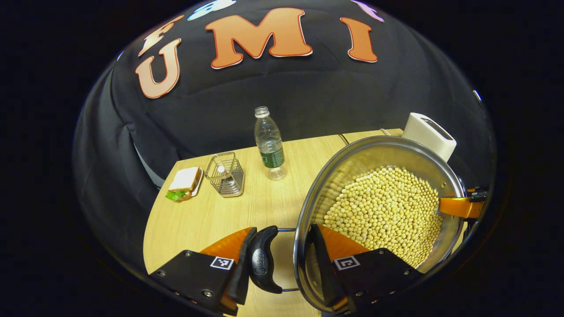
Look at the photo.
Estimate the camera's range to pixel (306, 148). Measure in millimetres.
The camera is separated from pixel (306, 148) by 477 millimetres.
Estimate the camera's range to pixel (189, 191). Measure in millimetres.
The camera is separated from pixel (189, 191) by 360 millimetres.
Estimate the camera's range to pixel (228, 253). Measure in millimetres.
The camera is separated from pixel (228, 253) by 80 millimetres.
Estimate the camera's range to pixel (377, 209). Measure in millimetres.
The camera is separated from pixel (377, 209) by 155 millimetres.
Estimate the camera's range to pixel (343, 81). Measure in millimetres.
The camera is separated from pixel (343, 81) by 433 millimetres.
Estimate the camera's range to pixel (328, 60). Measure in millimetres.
The camera is separated from pixel (328, 60) by 355 millimetres.
